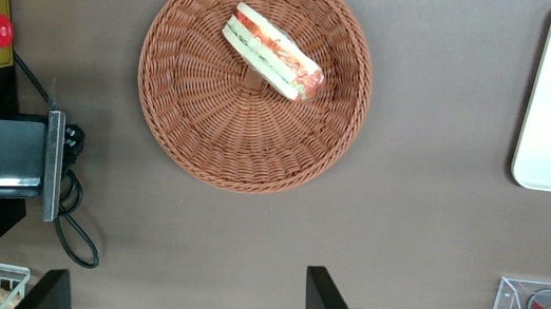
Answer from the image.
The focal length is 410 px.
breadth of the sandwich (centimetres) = 5
